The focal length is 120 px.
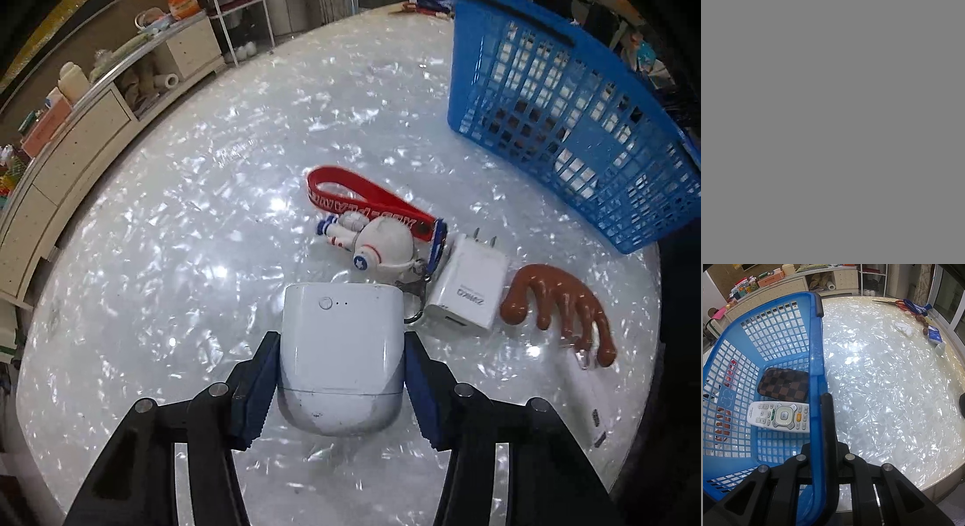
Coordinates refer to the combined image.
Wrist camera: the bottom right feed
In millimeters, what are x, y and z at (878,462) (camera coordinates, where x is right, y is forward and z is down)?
(76, 170, 108)

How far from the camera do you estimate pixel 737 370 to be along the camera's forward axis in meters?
0.18

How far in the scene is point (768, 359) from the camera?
24.4cm

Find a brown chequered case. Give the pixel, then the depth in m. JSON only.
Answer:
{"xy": [784, 386], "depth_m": 0.209}

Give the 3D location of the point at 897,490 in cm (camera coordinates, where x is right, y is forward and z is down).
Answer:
(3.6, 4.5, 5.0)

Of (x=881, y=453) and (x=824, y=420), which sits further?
(x=881, y=453)

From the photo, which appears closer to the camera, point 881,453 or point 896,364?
point 881,453

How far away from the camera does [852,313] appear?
31.6 centimetres

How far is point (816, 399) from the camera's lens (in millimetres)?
75

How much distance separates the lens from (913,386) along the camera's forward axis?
0.21 meters

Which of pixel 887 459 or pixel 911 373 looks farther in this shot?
pixel 911 373

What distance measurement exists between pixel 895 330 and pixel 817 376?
0.31 meters

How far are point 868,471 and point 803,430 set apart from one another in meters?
0.12

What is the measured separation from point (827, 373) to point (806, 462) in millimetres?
189

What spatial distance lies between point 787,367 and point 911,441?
11.25 inches

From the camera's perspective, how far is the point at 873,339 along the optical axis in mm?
266

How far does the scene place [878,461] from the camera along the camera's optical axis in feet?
0.56

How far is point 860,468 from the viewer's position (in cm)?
6.3

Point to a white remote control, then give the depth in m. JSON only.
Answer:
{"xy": [779, 416], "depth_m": 0.174}
